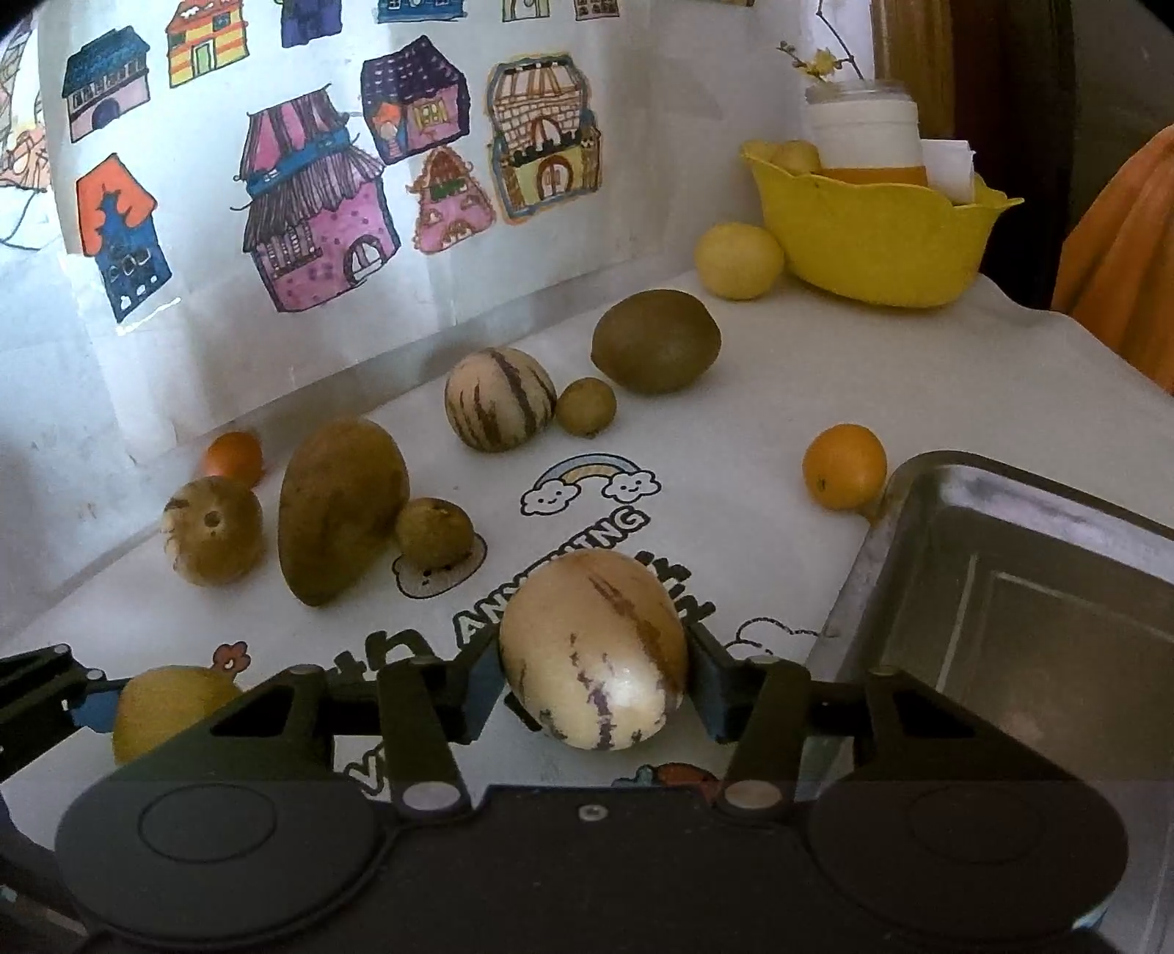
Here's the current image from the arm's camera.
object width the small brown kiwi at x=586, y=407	0.029 meters.
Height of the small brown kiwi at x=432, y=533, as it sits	0.026 meters.
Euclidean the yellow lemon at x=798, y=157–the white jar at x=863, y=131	0.071 meters.
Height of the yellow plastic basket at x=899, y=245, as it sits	0.095 meters.
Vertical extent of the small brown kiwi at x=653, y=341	0.044 meters.
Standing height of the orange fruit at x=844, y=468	0.030 meters.
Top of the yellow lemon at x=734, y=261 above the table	0.049 meters.
